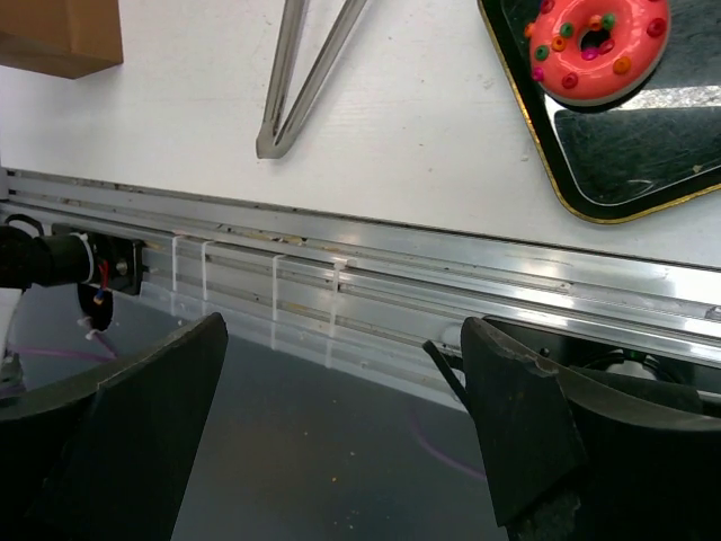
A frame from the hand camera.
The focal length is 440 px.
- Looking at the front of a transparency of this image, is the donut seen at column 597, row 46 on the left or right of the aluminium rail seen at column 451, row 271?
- right
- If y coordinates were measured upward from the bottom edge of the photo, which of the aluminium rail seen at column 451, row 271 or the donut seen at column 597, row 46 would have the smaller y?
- the aluminium rail
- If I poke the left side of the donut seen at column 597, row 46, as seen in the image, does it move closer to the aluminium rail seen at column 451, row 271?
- no
